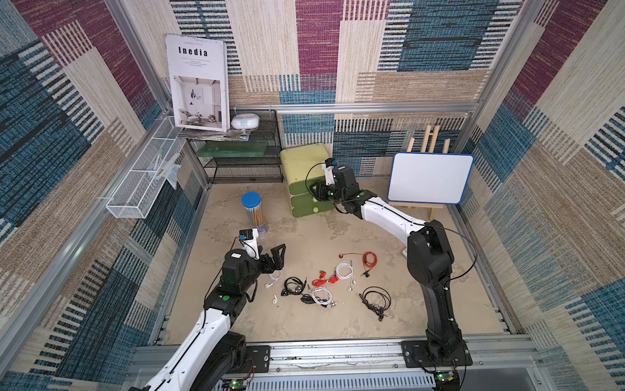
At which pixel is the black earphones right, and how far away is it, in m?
(378, 299), 0.865 m
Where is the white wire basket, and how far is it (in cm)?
(134, 193), 72.3 cm
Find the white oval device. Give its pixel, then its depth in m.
(244, 121), 0.879 m
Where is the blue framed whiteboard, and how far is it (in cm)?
(442, 178), 97.6 cm
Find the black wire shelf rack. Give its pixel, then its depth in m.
(256, 160), 1.180 m
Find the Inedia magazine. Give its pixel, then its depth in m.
(197, 108), 0.823 m
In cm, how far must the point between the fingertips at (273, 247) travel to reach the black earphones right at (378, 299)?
40.9
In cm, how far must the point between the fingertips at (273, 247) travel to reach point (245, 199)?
20.8
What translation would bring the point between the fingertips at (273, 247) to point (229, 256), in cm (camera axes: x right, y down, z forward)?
-7.6, -1.4, -19.9
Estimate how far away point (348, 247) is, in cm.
100.0
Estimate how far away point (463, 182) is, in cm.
96.2
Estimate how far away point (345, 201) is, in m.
0.745
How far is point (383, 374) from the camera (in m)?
0.736
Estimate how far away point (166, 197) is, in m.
0.947
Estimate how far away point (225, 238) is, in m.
1.033
